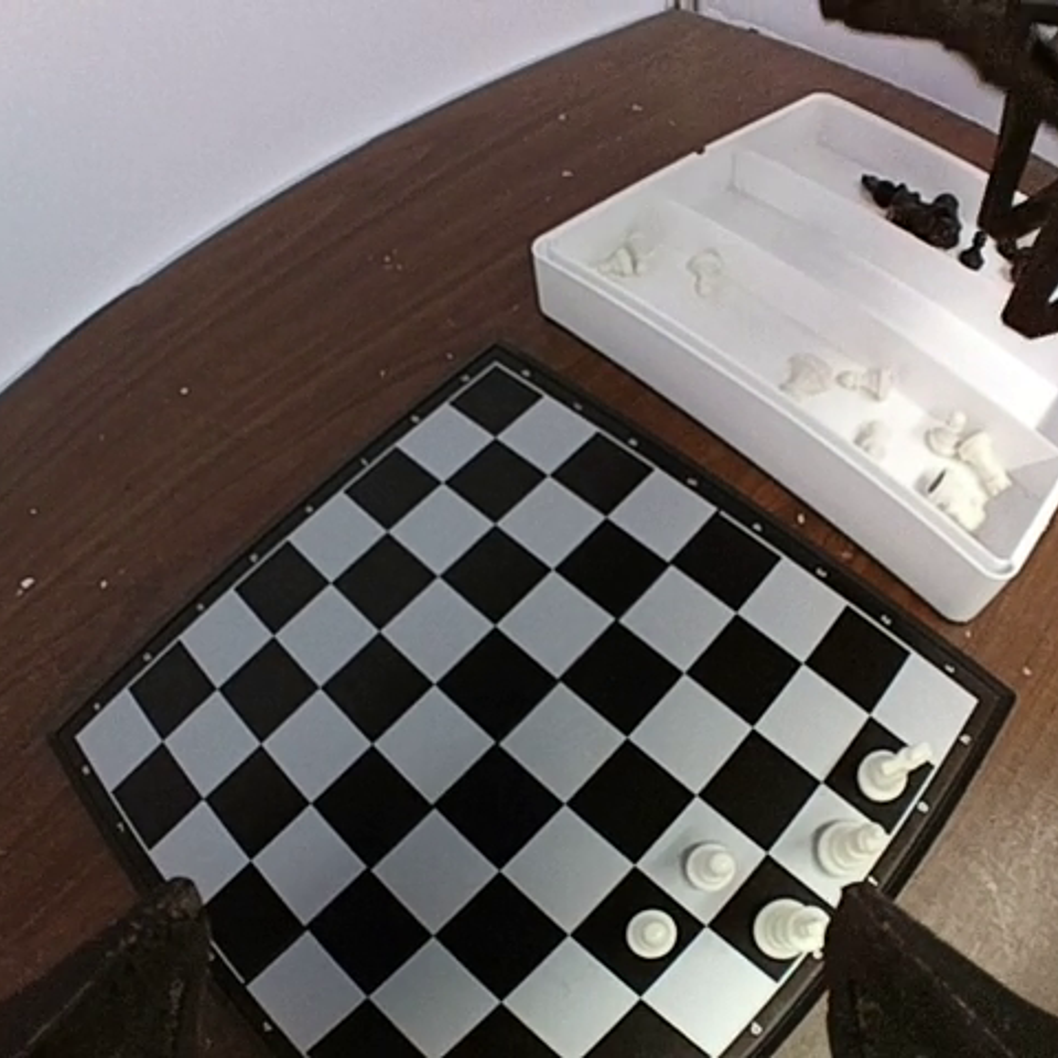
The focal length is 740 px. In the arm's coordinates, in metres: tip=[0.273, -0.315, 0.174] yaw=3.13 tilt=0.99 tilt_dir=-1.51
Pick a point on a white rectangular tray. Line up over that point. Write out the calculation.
White rectangular tray: pixel (691, 351)
Where the gripper would land: (570, 953)
Error right in the image ≈ 0.060 m
Error up in the image ≈ 0.228 m
Image right, in the arm's axes = (cos(yaw), sin(yaw)) = (cos(3.13), sin(3.13)) = (-1.000, 0.012)
Image up, in the arm's axes = (-sin(yaw), cos(yaw)) = (-0.012, -1.000)
Move = error right × image right + error up × image up = 0.060 × (-1.000, 0.012) + 0.228 × (-0.012, -1.000) = (-0.063, -0.227) m
New position = tip + move = (0.273, -0.315) + (-0.063, -0.227) = (0.210, -0.542) m
Length of the move = √((-0.063)² + (-0.227)²) = 0.236 m
Lined up before the move (within 0.02 m)? 0.236 ≥ 0.02, so no
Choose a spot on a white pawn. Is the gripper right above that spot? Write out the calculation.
White pawn: pixel (787, 931)
Where the gripper would land: (570, 953)
Error right in the image ≈ 0.070 m
Error up in the image ≈ 0.002 m
Image right, in the arm's axes = (cos(yaw), sin(yaw)) = (cos(3.13), sin(3.13)) = (-1.000, 0.012)
Image up, in the arm's axes = (-sin(yaw), cos(yaw)) = (-0.012, -1.000)
Move = error right × image right + error up × image up = 0.070 × (-1.000, 0.012) + 0.002 × (-0.012, -1.000) = (-0.070, -0.001) m
New position = tip + move = (0.273, -0.315) + (-0.070, -0.001) = (0.203, -0.316) m
Length of the move = √((-0.070)² + (-0.001)²) = 0.070 m
Lined up (within 0.02 m)? 0.070 ≥ 0.02, so no
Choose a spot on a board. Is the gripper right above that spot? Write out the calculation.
Board: pixel (527, 662)
Where the gripper would land: (570, 953)
Error right in the image ≈ -0.013 m
Error up in the image ≈ 0.104 m
Image right, in the arm's axes = (cos(yaw), sin(yaw)) = (cos(3.13), sin(3.13)) = (-1.000, 0.012)
Image up, in the arm's axes = (-sin(yaw), cos(yaw)) = (-0.012, -1.000)
Move = error right × image right + error up × image up = -0.013 × (-1.000, 0.012) + 0.104 × (-0.012, -1.000) = (0.012, -0.104) m
New position = tip + move = (0.273, -0.315) + (0.012, -0.104) = (0.285, -0.419) m
Length of the move = √(0.012² + (-0.104)²) = 0.105 m
Lined up (within 0.02 m)? 0.105 ≥ 0.02, so no
